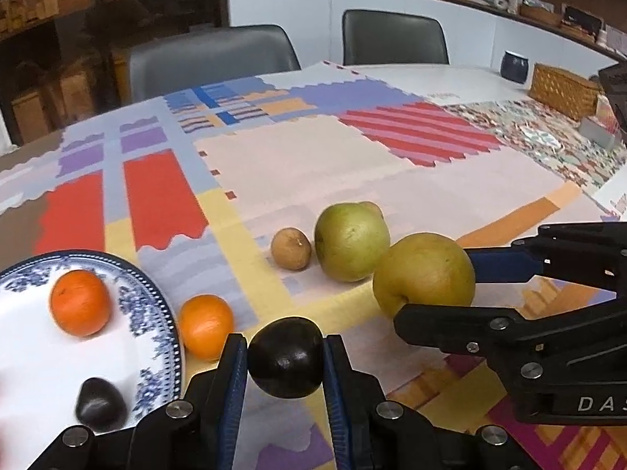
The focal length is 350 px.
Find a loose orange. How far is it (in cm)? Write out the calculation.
Location: (206, 326)
Opposite edges: (206, 294), (206, 361)
Size in pixels = 361 - 294 = 67 px
Actual size ~ 3.5 cm
Distance = focal length * actual size / size in pixels = 350 * 3.5 / 67 = 18.3 cm
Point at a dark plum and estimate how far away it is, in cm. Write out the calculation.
Location: (286, 366)
Opposite edges: (285, 317), (285, 398)
Size in pixels = 398 - 317 = 81 px
Actual size ~ 2.8 cm
Distance = focal length * actual size / size in pixels = 350 * 2.8 / 81 = 12.1 cm
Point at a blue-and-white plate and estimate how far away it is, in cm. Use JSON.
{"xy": [160, 336], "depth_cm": 17.8}
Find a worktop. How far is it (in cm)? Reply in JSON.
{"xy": [459, 166], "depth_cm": 33.9}
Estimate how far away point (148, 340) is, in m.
0.179
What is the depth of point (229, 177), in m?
0.323
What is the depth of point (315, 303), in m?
0.209
